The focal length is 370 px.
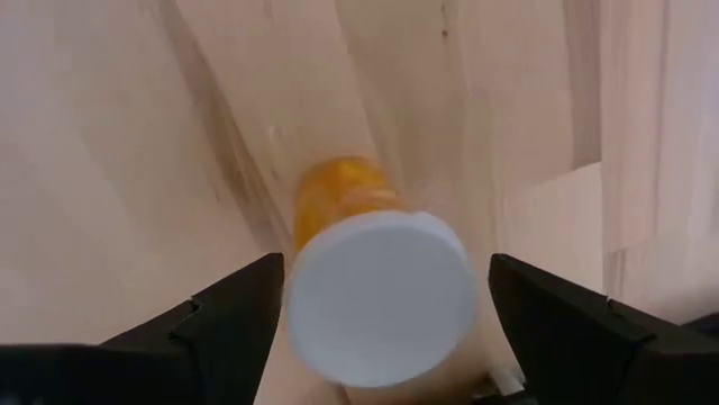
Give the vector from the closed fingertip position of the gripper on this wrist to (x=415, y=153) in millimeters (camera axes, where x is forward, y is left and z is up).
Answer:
(32, -12, 39)

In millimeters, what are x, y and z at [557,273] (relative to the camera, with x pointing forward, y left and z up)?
(174, -96, -33)

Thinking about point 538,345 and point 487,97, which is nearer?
point 538,345

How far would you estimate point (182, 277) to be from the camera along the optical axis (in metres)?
0.144

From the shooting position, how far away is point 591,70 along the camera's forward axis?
0.140m

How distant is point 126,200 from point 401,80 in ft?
0.354

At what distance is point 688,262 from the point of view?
18.5 cm

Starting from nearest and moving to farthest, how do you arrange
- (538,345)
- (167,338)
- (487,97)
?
(167,338), (538,345), (487,97)

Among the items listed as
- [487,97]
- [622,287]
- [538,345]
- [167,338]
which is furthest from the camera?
[622,287]

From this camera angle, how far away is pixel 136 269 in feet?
0.460

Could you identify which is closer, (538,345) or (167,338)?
(167,338)

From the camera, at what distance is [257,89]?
12.4 cm

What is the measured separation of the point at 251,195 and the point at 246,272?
0.054 meters

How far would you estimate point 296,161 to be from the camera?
13.5 centimetres

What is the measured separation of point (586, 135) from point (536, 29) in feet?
0.165

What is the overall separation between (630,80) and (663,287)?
11.4 cm

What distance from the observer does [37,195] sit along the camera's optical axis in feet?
0.410

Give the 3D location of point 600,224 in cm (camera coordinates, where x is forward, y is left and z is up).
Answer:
(16.8, -11.3, -0.9)

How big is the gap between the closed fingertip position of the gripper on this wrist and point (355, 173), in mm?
39

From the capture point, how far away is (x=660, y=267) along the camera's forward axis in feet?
0.601

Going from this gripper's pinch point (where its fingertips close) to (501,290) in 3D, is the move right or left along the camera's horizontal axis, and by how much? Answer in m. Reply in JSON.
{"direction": "right", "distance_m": 0.029}

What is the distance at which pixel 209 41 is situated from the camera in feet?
0.381

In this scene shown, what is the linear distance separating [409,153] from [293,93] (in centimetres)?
4.8

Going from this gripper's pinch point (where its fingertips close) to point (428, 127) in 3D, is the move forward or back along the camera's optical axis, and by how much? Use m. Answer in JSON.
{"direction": "forward", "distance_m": 0.030}

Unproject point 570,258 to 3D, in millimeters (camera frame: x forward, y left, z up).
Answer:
(172, -101, -25)

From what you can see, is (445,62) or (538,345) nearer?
(538,345)

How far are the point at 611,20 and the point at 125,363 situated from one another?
17.7cm
